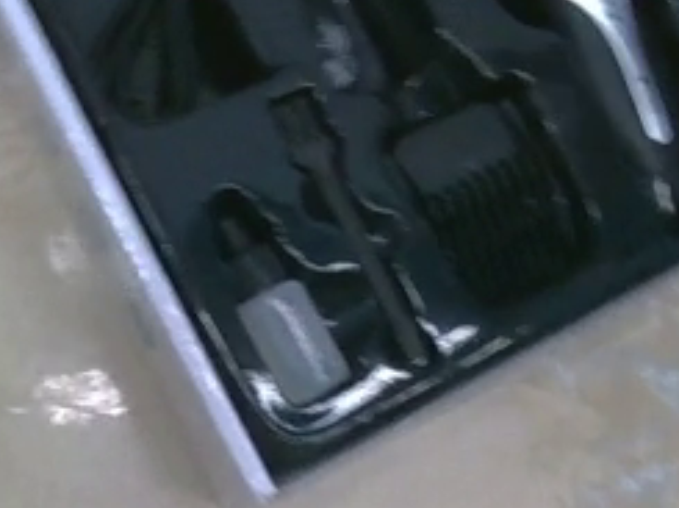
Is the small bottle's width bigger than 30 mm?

no

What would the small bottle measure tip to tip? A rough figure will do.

55 mm

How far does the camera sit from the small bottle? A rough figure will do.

288 mm

